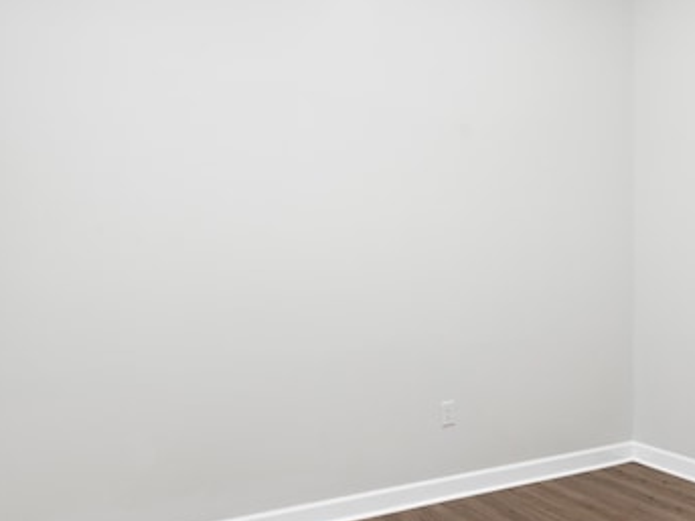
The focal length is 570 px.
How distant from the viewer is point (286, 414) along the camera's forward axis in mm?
2444

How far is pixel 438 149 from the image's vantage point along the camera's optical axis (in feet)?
9.19

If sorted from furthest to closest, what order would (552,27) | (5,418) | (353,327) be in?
(552,27) → (353,327) → (5,418)

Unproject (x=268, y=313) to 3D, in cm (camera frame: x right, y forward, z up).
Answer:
(-33, 242, -22)

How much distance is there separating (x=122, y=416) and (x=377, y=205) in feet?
4.51

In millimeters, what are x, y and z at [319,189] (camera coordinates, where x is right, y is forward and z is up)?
(-117, 2524, 306)

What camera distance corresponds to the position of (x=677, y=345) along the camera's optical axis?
10.1 feet

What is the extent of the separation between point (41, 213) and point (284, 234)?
35.1 inches

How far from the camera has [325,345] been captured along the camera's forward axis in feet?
8.28

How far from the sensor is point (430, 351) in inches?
108

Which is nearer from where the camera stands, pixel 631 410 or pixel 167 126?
pixel 167 126

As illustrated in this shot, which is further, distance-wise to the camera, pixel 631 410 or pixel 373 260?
pixel 631 410

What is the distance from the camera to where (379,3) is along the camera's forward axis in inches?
105

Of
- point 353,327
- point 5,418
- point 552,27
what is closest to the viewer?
point 5,418

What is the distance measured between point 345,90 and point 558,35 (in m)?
1.38

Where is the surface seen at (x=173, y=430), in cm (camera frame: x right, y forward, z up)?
(-67, 225, -67)

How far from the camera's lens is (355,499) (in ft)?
8.32

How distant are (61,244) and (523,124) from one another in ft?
7.46

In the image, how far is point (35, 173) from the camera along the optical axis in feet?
6.89

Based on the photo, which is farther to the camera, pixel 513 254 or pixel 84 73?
pixel 513 254

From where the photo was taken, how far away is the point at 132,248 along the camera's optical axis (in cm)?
222

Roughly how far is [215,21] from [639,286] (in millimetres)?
2677

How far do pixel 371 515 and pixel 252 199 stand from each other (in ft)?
4.92
